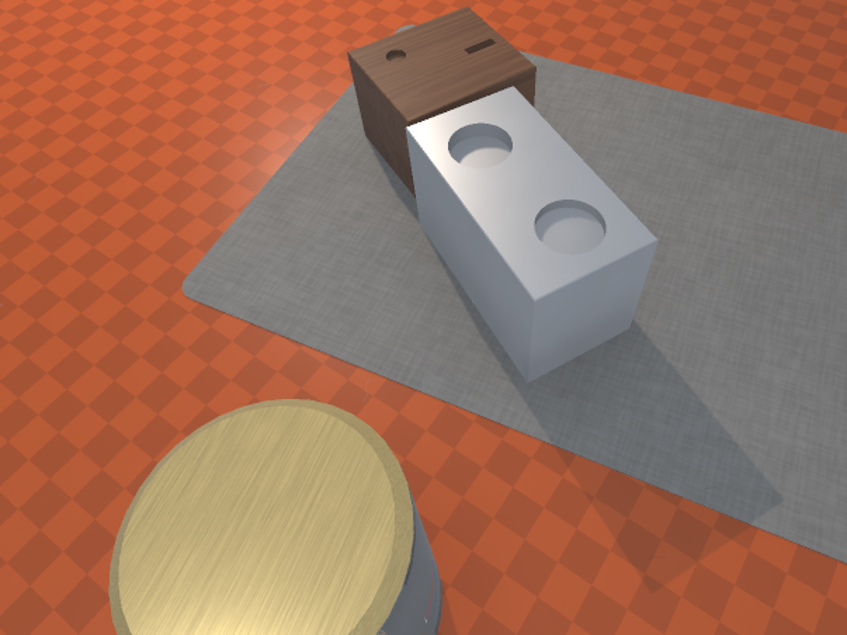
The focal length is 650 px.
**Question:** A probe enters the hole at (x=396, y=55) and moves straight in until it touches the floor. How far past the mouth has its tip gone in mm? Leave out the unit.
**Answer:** 3

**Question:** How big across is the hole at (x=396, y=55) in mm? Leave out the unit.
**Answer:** 11

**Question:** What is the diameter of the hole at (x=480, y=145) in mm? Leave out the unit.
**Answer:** 29

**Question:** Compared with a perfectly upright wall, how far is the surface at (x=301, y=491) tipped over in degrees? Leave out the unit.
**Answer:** 90

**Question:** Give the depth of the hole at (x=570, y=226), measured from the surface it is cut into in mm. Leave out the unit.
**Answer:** 5

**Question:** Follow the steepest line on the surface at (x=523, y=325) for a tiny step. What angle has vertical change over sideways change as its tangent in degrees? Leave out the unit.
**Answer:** 90

